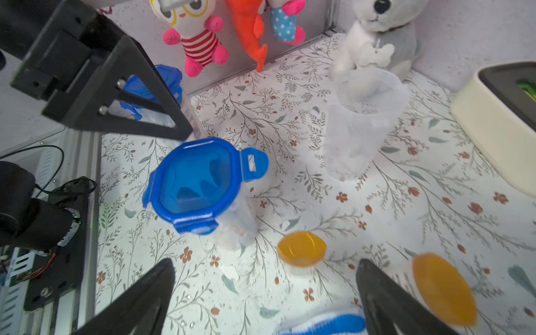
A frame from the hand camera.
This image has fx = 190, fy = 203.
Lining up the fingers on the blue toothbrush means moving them 6 cm right and 15 cm down.
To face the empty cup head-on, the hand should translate 10 cm right and 4 cm up.
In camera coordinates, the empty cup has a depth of 20 cm.
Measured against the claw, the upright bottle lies right.
